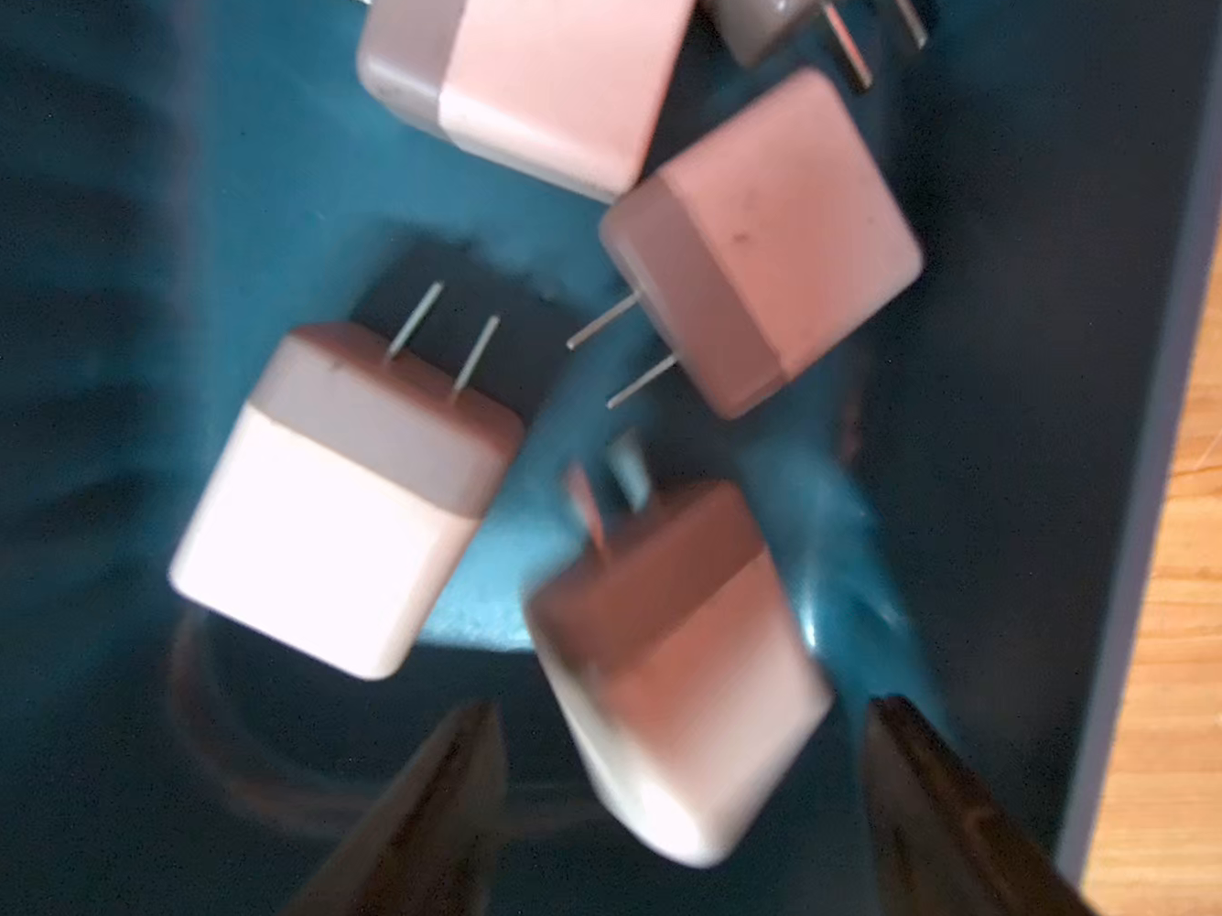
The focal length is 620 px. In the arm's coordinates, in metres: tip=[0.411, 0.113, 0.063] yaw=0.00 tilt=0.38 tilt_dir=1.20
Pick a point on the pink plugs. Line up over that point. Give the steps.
Pink plugs: pixel (545, 17)
Spot straight below the gripper: (680, 712)
Offset right in the image: about -0.020 m
Offset up in the image: about 0.103 m
Image right, in the arm's axes = (cos(yaw), sin(yaw)) = (cos(0.00), sin(0.00)) = (1.000, 0.000)
Image up, in the arm's axes = (-sin(yaw), cos(yaw)) = (0.000, 1.000)
Move = offset right * image right + offset up * image up = -0.020 * (1.000, 0.000) + 0.103 * (0.000, 1.000) = (-0.020, 0.103) m
New position = tip + move = (0.411, 0.113) + (-0.020, 0.103) = (0.391, 0.216) m
Distance to move = sqrt((-0.020)^2 + 0.103^2) = 0.105 m
Lined up already (within 0.02 m)? 0.105 >= 0.02, so no
